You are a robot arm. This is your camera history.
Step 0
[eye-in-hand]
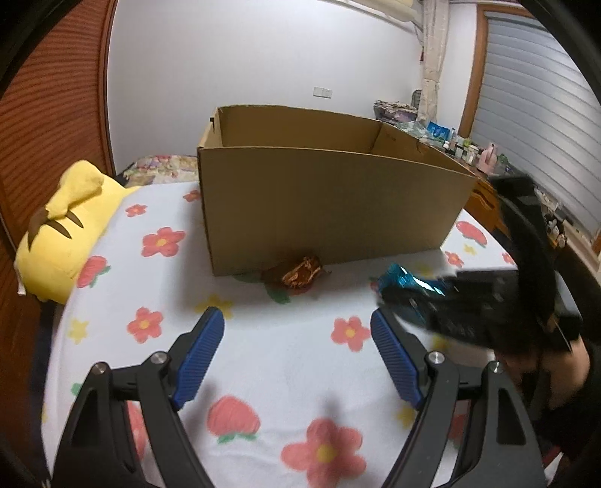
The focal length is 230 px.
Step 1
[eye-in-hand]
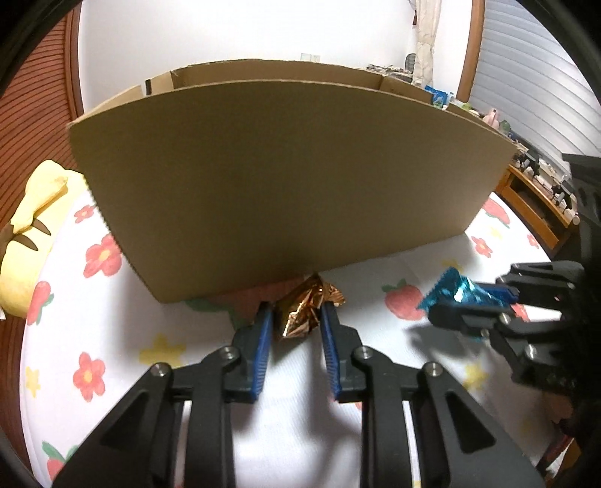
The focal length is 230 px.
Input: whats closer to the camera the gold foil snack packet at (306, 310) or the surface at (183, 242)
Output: The surface at (183, 242)
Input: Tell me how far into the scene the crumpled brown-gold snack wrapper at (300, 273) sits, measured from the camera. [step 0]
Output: 208 mm
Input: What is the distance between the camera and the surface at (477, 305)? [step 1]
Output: 93 mm
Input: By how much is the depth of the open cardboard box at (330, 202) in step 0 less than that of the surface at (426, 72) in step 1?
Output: 1115 mm
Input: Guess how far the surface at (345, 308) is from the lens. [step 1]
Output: 141 mm
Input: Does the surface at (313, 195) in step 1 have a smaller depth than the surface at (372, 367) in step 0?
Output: Yes
